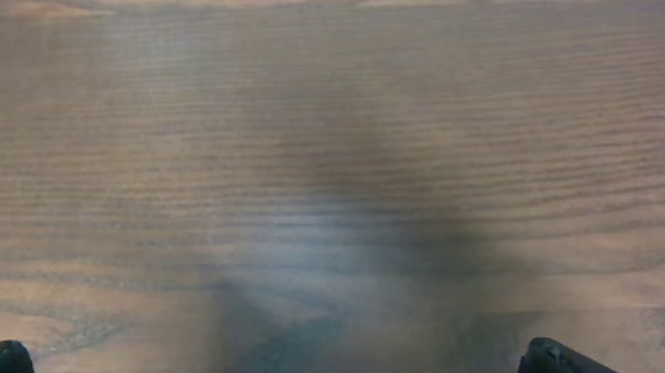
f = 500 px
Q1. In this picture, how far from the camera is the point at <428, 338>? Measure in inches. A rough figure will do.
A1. 8 inches

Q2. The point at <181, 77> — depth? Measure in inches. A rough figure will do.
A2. 10 inches

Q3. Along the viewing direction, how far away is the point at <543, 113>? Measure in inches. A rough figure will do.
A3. 10 inches

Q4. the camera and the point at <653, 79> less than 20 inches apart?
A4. yep

